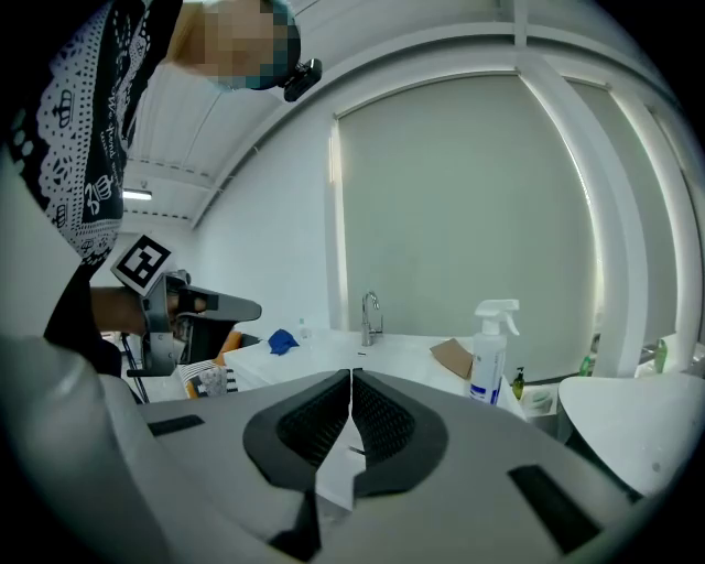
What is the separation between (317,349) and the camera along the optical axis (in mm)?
781

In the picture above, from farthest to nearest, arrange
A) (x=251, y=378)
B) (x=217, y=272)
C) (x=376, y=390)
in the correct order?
(x=217, y=272) > (x=251, y=378) > (x=376, y=390)

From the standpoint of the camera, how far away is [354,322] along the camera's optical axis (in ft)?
3.456

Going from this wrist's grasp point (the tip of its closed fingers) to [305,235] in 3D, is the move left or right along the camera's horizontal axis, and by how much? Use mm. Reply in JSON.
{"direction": "left", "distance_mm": 300}

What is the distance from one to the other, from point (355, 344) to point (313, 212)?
32.89 inches

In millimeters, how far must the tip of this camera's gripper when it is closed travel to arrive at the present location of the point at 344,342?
752

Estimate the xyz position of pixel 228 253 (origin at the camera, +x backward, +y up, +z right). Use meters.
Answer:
(-1.728, 0.427, -1.530)

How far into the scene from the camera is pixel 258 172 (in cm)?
139.5

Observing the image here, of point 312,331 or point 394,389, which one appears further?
point 312,331

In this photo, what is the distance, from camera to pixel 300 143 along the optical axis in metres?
1.074

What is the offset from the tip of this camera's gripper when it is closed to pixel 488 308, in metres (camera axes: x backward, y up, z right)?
(-0.137, 0.017, 0.248)

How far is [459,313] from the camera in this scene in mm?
745

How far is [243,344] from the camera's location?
138.4 cm

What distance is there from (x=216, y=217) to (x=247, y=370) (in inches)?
110.32

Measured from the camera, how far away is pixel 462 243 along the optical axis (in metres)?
0.727

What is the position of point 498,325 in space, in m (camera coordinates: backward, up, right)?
(-0.222, -0.063, 0.246)

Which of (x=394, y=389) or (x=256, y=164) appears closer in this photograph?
(x=394, y=389)

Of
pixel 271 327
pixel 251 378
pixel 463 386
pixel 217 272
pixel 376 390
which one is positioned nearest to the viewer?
pixel 376 390

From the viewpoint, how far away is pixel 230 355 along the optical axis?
0.618m

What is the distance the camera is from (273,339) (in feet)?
2.504

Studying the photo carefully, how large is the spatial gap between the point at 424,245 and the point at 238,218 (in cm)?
195.3

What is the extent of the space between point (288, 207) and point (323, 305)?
31.22 inches

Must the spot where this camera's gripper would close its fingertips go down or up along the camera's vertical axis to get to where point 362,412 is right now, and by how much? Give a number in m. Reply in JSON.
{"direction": "down", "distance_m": 0.024}

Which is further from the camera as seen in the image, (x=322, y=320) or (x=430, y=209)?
(x=322, y=320)

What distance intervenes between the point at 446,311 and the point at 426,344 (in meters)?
0.255

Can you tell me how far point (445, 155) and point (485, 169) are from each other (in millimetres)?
233

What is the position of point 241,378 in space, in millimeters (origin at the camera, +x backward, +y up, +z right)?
(-591, -395, -488)
